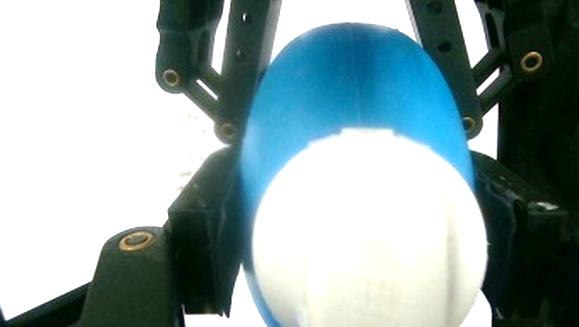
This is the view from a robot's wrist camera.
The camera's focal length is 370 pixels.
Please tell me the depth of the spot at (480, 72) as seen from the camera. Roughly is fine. The spot at (480, 72) sits about 10 cm away.
